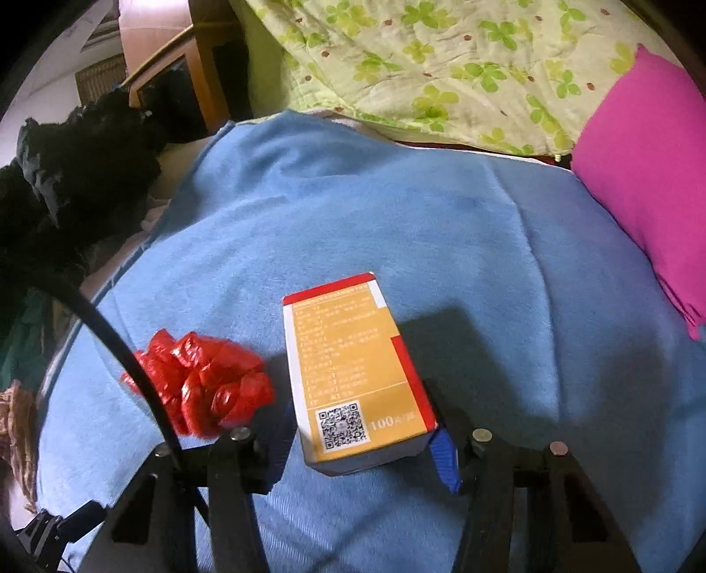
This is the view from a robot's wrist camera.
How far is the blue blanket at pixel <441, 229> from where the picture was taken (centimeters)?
About 22.4 cm
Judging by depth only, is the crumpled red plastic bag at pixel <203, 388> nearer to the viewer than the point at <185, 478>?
Nope
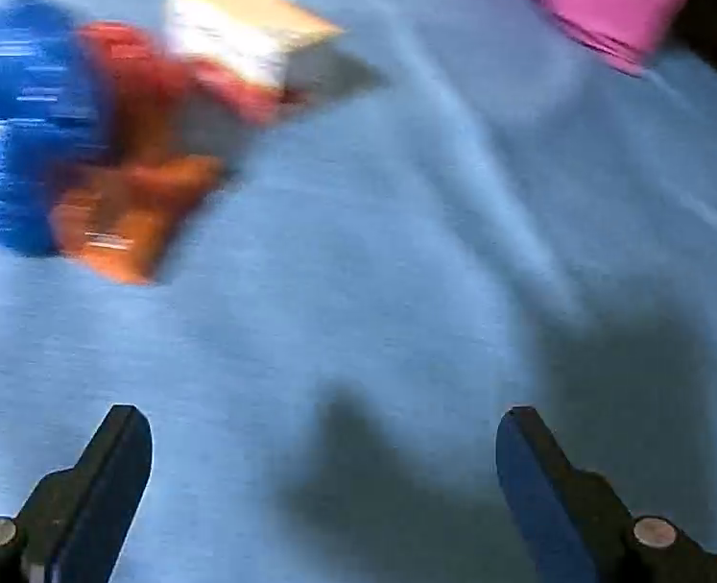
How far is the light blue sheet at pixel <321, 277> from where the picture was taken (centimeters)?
About 23.8 cm
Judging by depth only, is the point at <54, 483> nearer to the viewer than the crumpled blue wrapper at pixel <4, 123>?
Yep
